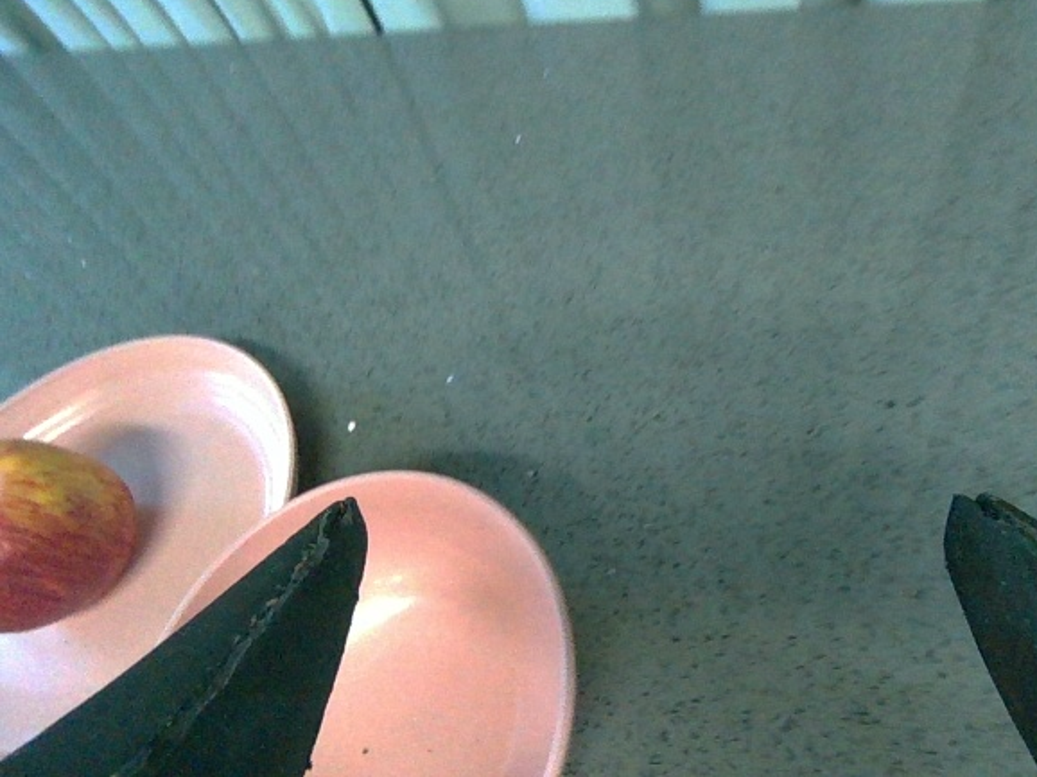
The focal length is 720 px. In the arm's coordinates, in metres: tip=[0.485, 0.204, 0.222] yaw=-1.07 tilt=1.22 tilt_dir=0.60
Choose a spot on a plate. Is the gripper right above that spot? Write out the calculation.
Plate: pixel (456, 670)
Spot straight below the gripper: (721, 749)
Error right in the image ≈ -0.090 m
Error up in the image ≈ 0.027 m
Image right, in the arm's axes = (cos(yaw), sin(yaw)) = (cos(-1.07), sin(-1.07)) = (0.480, -0.877)
Image up, in the arm's axes = (-sin(yaw), cos(yaw)) = (0.877, 0.480)
Move = error right · image right + error up · image up = -0.090 · (0.480, -0.877) + 0.027 · (0.877, 0.480) = (-0.020, 0.092) m
Target = tip + move = (0.485, 0.204) + (-0.020, 0.092) = (0.465, 0.296) m
Length of the move = √((-0.020)² + 0.092²) = 0.094 m
Lined up (within 0.02 m)? 0.094 ≥ 0.02, so no
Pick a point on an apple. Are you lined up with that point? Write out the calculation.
Apple: pixel (65, 506)
Spot straight below the gripper: (721, 749)
Error right in the image ≈ -0.238 m
Error up in the image ≈ 0.079 m
Image right, in the arm's axes = (cos(yaw), sin(yaw)) = (cos(-1.07), sin(-1.07)) = (0.480, -0.877)
Image up, in the arm's axes = (-sin(yaw), cos(yaw)) = (0.877, 0.480)
Move = error right · image right + error up · image up = -0.238 · (0.480, -0.877) + 0.079 · (0.877, 0.480) = (-0.045, 0.247) m
Target = tip + move = (0.485, 0.204) + (-0.045, 0.247) = (0.440, 0.451) m
Length of the move = √((-0.045)² + 0.247²) = 0.251 m
Lined up (within 0.02 m)? 0.251 ≥ 0.02, so no
